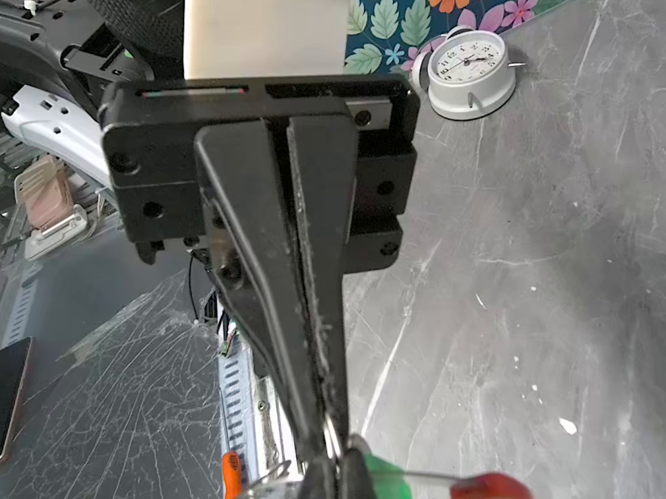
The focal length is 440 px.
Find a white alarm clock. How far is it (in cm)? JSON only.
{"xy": [469, 78], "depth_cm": 57.6}
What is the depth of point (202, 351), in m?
0.535
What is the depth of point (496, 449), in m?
0.373
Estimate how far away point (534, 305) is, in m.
0.428
